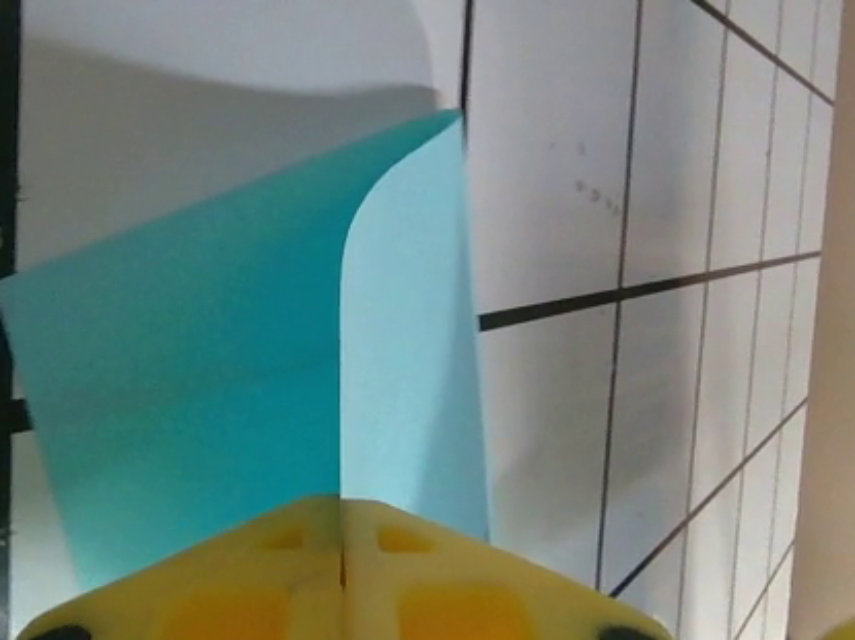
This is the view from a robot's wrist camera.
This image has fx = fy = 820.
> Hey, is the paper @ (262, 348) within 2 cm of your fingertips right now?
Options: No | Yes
No
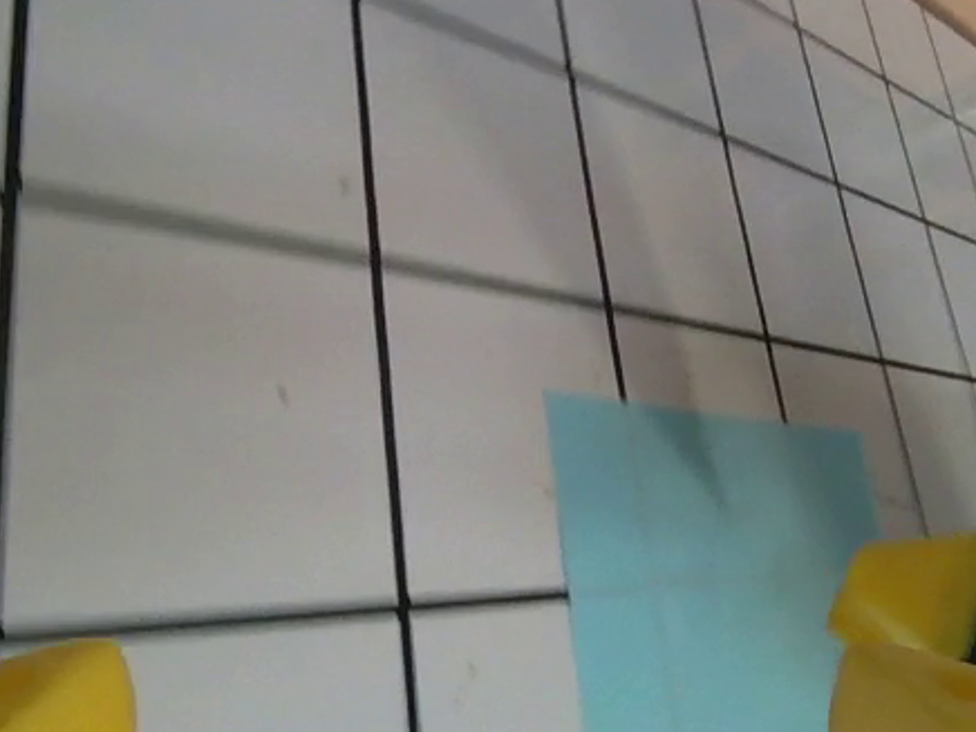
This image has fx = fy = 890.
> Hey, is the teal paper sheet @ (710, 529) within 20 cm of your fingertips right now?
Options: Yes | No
No
